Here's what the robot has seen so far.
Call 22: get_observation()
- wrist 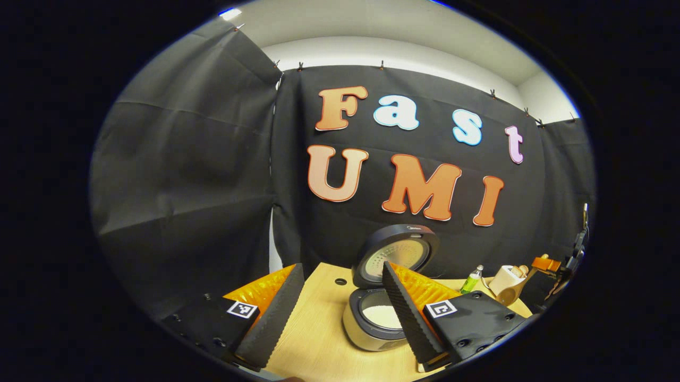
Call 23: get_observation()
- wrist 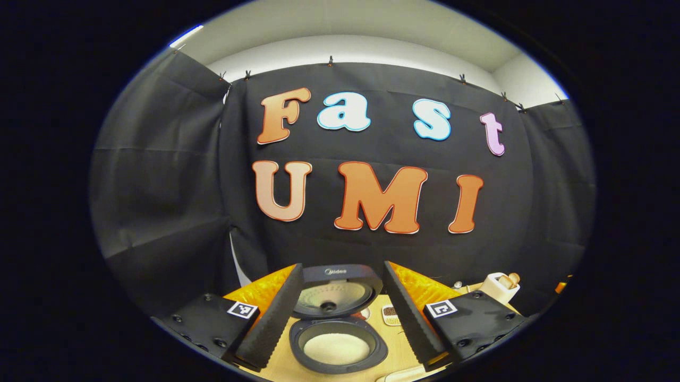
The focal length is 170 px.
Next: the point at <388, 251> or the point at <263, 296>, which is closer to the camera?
The point at <263, 296>

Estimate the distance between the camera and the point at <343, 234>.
About 720 mm

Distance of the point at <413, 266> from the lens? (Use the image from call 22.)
About 441 mm

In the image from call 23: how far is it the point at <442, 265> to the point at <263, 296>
About 859 mm

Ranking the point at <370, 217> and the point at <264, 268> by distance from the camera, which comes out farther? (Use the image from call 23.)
The point at <264, 268>

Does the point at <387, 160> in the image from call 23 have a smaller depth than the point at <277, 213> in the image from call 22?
Yes

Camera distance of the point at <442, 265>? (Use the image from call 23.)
About 658 mm

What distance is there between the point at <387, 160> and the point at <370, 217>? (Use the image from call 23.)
About 280 mm

